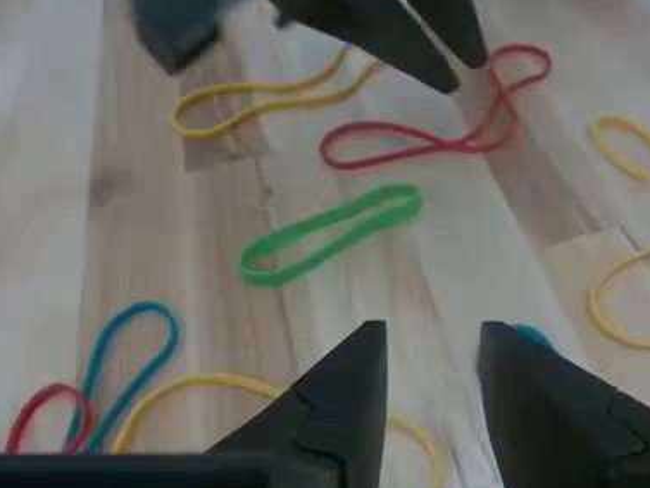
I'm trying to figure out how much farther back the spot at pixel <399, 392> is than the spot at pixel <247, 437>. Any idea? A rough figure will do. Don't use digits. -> One hundred twenty-three millimetres
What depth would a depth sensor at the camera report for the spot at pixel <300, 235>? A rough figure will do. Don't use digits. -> Two hundred thirty-two millimetres
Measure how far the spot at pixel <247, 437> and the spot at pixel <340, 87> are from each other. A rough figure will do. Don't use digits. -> Two hundred forty-five millimetres
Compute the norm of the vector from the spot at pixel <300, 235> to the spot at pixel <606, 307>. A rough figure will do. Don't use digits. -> One hundred twenty-one millimetres
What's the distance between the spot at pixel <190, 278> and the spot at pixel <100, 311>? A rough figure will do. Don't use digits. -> Thirty-five millimetres
